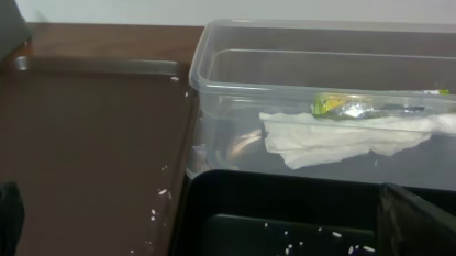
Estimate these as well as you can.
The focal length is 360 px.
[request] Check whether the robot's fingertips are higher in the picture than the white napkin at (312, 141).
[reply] No.
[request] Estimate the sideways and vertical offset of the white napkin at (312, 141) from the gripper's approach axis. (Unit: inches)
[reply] Move the gripper 4.2 in to the right and 4.4 in down.
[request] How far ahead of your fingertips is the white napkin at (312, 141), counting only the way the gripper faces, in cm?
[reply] About 20.2 cm, forward only.
